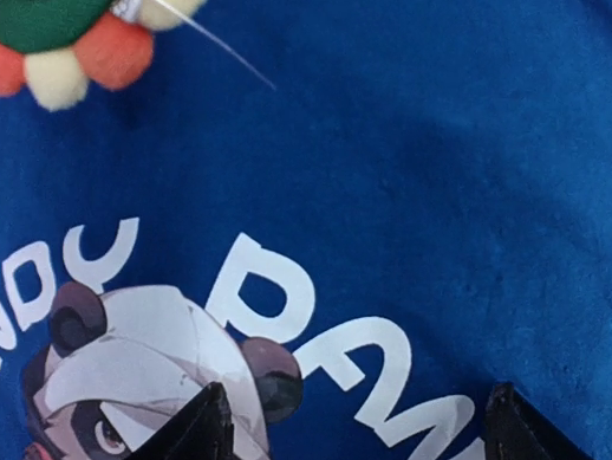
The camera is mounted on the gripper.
Question: how far forward along the gripper's axis is the clothing at x=476, y=193 relative to the finger tips
(Unit: inches) Number only.
Answer: 1.2

Question: How far above or below the gripper's pointing line is the plush toy at x=59, y=31 in the wrist camera image? (Unit: inches)
Answer: up 3.6

Question: The plush toy at x=59, y=31 sits on which side of the fingers, left or right?
Answer: left

Question: Depth estimate for the plush toy at x=59, y=31, please. (Unit: inches) Number only.
Answer: 2.2

Question: Where do I need to move, side to side and up and down, to be pointing at the clothing at x=476, y=193? (Unit: inches)
Answer: right 1.2, up 1.8

